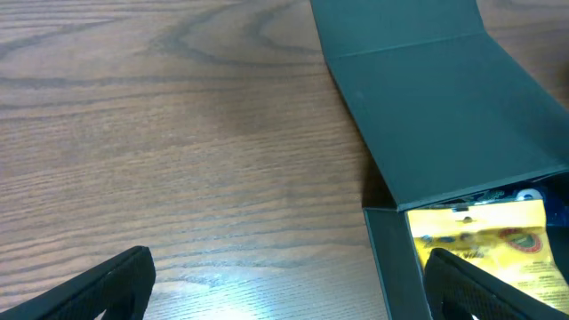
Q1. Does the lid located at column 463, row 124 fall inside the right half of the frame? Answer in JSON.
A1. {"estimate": "yes"}

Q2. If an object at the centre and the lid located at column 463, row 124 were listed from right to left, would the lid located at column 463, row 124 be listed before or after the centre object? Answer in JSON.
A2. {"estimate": "before"}

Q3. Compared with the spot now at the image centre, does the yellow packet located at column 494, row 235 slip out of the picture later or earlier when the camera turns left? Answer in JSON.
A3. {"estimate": "earlier"}

